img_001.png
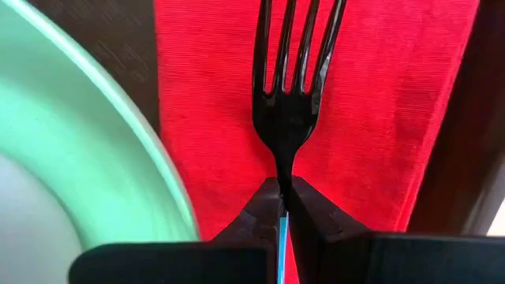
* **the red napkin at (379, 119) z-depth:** 9.8 cm
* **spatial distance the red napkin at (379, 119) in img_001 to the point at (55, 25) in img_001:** 13.0 cm
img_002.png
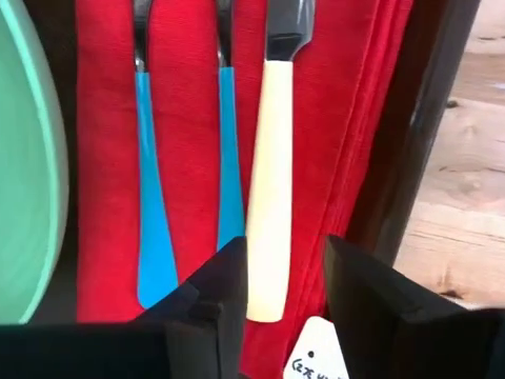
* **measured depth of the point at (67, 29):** 12.8 cm
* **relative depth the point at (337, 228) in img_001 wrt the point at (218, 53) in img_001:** -3.3 cm
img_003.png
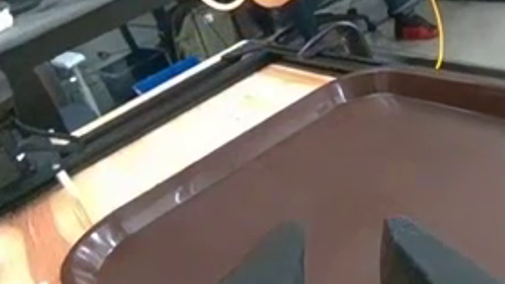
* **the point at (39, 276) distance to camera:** 53.4 cm
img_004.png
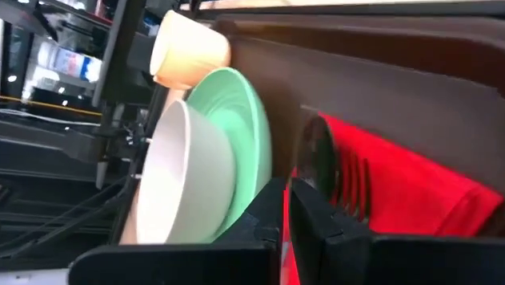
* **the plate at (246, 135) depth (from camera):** 28.1 cm
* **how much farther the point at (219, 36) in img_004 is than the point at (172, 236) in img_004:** 13.7 cm
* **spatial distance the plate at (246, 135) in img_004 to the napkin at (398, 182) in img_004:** 17.0 cm
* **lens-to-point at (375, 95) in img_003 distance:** 57.4 cm
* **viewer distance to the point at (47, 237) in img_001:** 12.2 cm
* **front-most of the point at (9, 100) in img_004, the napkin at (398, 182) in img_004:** the napkin at (398, 182) in img_004
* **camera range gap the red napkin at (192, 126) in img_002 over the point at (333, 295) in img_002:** 4.5 cm
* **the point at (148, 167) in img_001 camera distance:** 11.0 cm
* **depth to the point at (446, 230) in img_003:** 35.7 cm
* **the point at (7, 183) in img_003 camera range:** 72.2 cm
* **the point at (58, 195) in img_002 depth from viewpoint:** 11.5 cm
